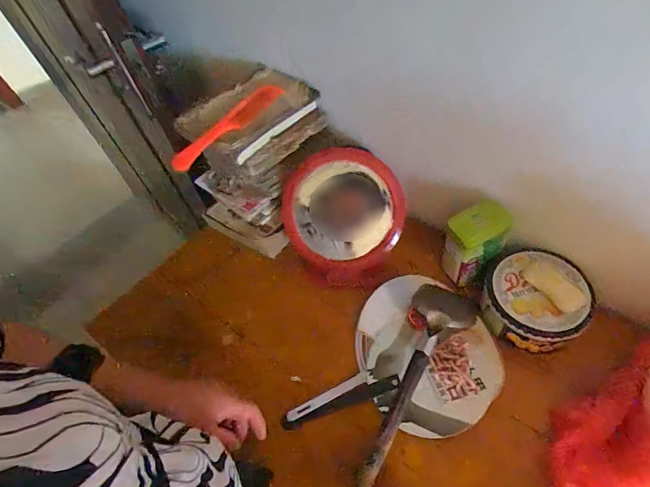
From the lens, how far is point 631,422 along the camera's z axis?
411 millimetres

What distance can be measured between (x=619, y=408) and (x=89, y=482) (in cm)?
53.1

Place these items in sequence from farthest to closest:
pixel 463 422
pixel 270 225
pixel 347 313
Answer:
pixel 270 225, pixel 347 313, pixel 463 422

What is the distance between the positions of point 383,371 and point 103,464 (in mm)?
380

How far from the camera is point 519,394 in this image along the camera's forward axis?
49.4 centimetres

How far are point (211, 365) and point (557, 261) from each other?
555 mm

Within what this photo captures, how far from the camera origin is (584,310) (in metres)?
0.488

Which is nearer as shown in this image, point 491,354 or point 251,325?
point 491,354

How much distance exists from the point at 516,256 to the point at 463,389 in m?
0.213

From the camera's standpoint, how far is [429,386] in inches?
20.53

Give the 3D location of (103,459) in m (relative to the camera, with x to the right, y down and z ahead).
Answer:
(-0.128, 0.126, 0.234)

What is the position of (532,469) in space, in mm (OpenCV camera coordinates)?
(249, 272, 432)

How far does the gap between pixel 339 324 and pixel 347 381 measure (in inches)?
3.96

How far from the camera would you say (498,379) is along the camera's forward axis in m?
0.508

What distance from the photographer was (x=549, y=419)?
46.3 cm

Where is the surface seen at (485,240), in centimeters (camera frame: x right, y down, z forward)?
(23.7, -0.5, 53.8)

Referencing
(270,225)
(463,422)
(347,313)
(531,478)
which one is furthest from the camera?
(270,225)

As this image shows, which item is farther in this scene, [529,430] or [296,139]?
[296,139]

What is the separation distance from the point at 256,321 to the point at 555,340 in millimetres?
460

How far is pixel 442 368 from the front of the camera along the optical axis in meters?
0.527

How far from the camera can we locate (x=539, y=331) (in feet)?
1.624

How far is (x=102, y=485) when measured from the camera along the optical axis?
225mm

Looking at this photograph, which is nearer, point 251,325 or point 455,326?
point 455,326
